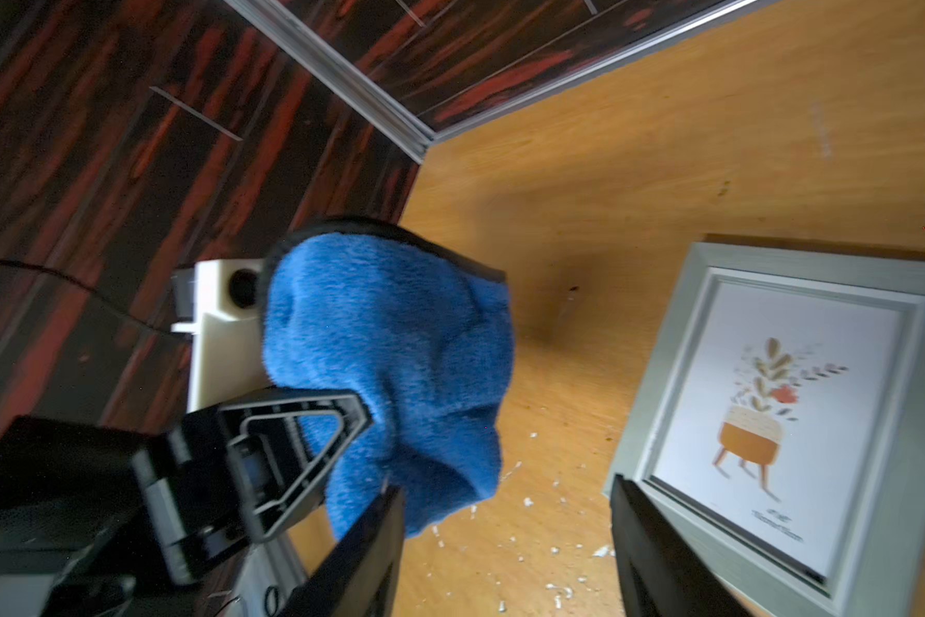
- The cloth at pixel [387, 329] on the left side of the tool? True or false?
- True
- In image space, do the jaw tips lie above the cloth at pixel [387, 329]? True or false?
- False
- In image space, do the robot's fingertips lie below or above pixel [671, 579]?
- Above
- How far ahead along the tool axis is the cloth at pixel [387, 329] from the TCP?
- Around 6.6 centimetres
